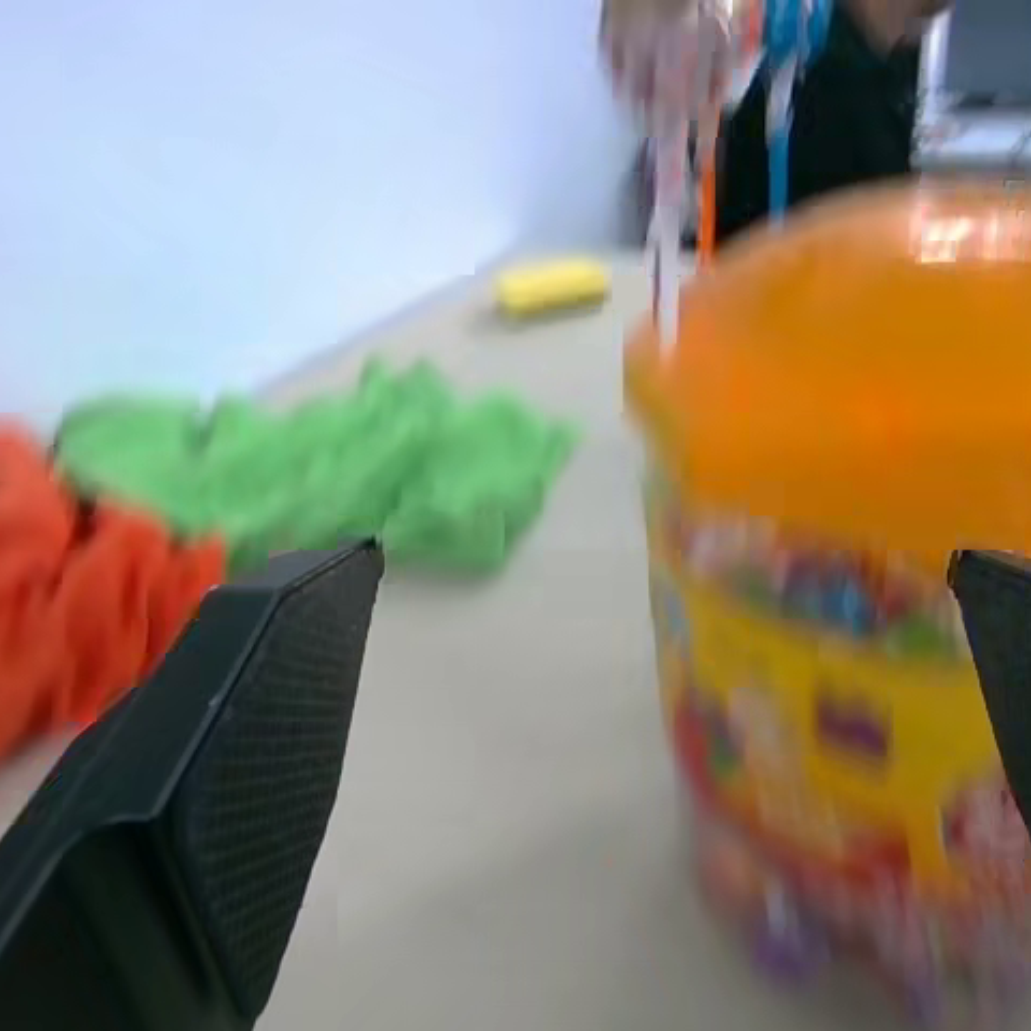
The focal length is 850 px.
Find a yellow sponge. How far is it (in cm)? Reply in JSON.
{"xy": [533, 288], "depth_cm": 77.1}
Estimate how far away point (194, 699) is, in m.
0.06
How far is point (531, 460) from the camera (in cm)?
50.4
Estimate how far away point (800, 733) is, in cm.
17.9
